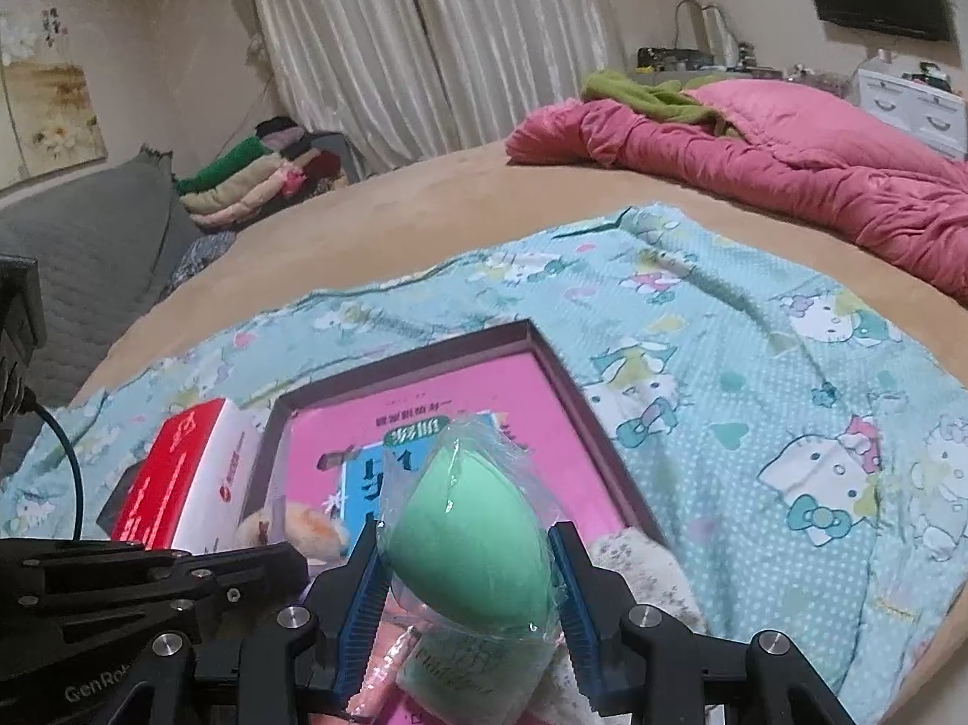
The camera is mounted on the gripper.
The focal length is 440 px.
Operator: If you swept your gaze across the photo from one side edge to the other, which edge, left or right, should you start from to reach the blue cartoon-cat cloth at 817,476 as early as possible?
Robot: right
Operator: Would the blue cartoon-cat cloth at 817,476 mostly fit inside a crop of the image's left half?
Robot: no
